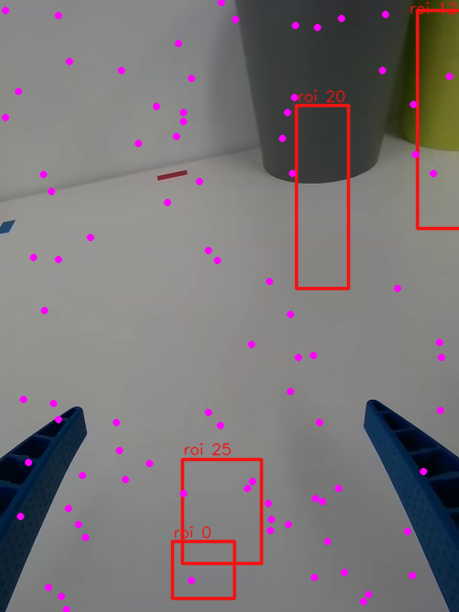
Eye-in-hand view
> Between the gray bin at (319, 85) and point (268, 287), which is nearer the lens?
Point (268, 287)
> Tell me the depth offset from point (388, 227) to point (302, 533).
-205 millimetres
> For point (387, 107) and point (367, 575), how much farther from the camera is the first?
292 millimetres
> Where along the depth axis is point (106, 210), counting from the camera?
508 millimetres
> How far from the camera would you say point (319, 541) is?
170 millimetres
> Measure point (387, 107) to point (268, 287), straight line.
298 millimetres
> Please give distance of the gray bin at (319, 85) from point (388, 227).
170 millimetres
